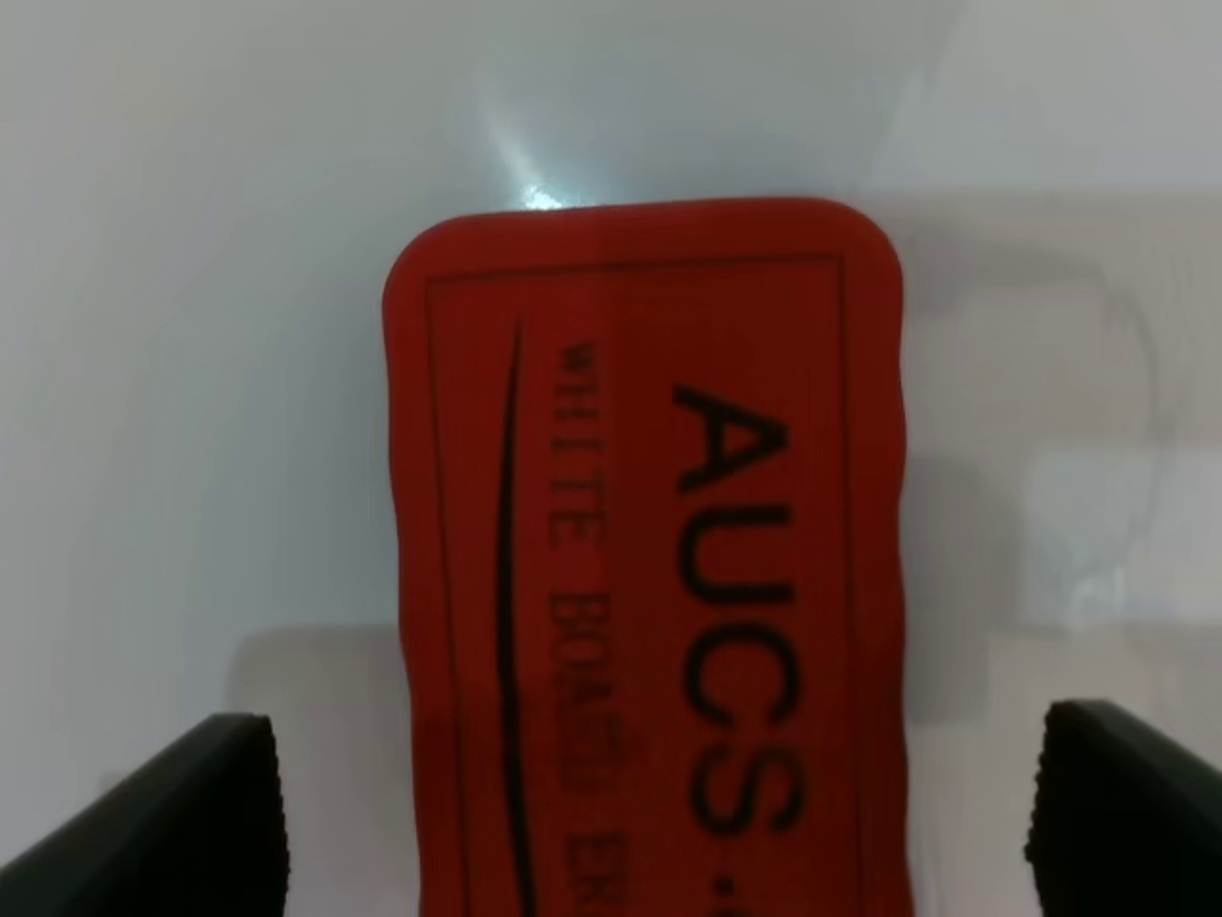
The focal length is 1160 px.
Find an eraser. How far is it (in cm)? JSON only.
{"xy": [652, 556], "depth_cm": 11.6}
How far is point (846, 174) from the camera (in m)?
0.135
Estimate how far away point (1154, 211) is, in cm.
13.3
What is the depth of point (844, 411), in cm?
11.4
